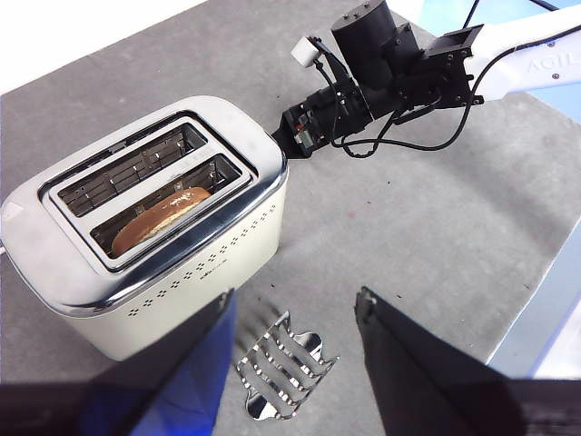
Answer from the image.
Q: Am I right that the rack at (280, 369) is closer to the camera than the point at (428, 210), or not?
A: yes
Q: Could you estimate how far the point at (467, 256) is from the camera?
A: about 58.5cm
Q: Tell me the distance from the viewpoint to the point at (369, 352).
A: about 11.7cm
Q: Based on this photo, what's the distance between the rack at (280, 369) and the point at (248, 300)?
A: about 9.4cm
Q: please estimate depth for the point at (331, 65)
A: about 48.8cm
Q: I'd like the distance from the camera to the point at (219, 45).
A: about 76.8cm
